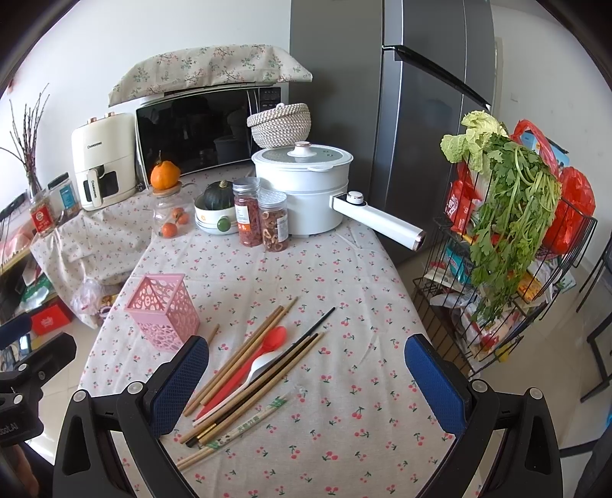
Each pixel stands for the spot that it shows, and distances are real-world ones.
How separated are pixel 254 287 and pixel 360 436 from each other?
0.307m

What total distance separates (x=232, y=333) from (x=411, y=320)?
0.293 meters

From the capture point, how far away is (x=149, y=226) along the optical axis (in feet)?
2.100

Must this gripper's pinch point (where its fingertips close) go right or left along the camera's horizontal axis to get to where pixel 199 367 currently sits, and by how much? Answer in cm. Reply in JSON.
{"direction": "left", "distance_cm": 5.1}

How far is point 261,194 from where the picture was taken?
46.3cm

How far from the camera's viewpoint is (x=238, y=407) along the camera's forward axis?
252mm

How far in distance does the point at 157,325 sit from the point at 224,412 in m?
0.145

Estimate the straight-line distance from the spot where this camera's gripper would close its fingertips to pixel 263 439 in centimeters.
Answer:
19.7

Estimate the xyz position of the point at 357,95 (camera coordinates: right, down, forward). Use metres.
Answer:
(0.149, -0.529, 0.564)

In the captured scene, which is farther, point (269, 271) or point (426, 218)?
point (426, 218)

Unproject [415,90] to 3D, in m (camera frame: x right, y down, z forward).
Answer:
(0.297, -0.497, 0.463)

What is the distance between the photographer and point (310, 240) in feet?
1.788

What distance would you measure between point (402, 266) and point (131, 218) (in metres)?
1.040

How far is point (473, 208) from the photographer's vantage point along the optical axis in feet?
1.146

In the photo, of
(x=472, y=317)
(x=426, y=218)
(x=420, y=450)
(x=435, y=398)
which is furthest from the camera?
(x=426, y=218)

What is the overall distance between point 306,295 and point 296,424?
225 millimetres

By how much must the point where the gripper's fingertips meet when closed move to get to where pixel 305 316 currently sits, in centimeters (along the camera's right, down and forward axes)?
(-0.5, 3.9, 25.1)

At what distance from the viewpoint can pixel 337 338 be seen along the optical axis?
34.6cm

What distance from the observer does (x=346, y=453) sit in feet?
0.680

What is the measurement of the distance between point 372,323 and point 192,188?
1.865 ft

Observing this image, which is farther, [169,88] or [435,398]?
[169,88]

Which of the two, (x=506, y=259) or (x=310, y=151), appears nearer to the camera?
(x=506, y=259)

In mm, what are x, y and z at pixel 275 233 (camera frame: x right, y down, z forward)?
(-67, -75, 482)

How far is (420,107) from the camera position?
1.678 feet

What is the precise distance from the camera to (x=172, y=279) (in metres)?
0.302

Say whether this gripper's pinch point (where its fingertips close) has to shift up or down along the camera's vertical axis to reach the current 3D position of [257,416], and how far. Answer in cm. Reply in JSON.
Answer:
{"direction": "down", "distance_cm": 14.4}

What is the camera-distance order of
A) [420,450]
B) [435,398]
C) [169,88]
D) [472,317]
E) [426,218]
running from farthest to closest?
[426,218] > [169,88] > [472,317] > [420,450] > [435,398]
